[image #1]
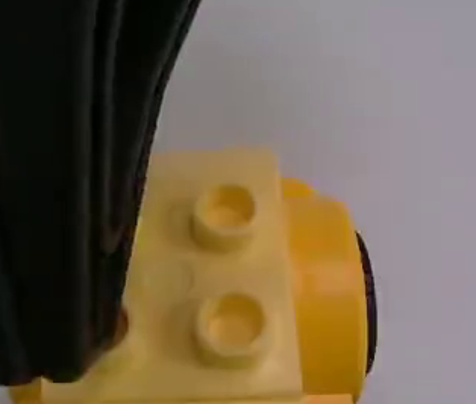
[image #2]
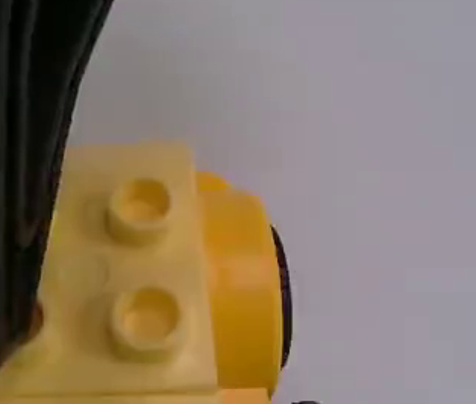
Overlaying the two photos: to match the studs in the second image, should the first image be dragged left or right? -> left
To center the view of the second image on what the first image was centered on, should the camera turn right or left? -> left
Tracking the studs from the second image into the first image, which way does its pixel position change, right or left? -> right
